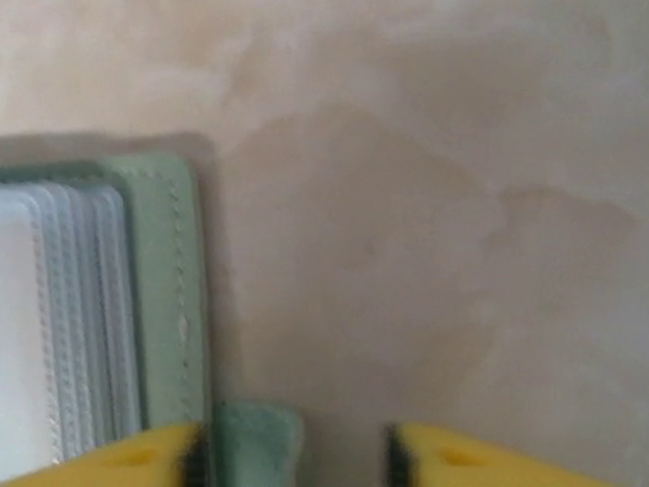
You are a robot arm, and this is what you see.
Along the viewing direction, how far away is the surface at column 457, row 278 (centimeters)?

10.2

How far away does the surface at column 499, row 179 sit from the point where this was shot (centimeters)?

10.0

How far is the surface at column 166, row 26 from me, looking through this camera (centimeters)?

10.5

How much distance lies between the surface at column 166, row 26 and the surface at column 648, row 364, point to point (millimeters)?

90

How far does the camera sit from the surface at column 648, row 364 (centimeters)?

10.0

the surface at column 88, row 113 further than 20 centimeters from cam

Nope.

